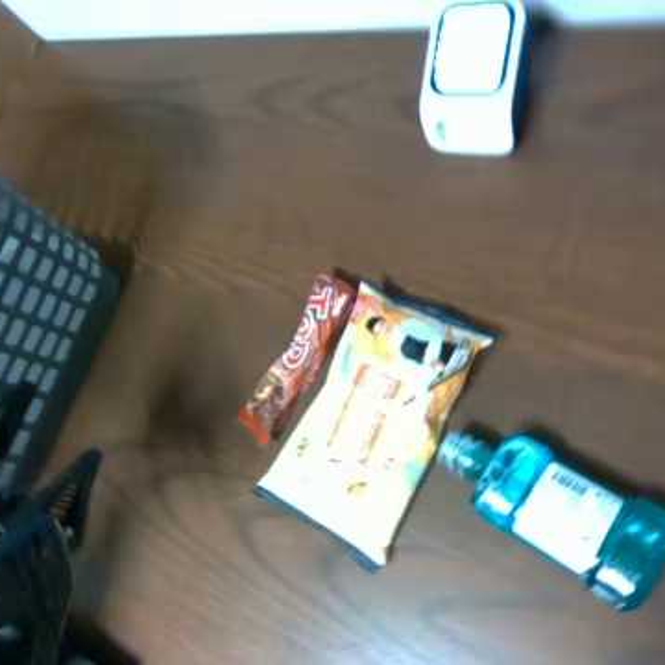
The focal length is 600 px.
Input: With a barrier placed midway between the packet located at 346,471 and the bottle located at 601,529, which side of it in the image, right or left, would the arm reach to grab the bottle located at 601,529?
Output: right
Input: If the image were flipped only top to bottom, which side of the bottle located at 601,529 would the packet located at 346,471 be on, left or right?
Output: left
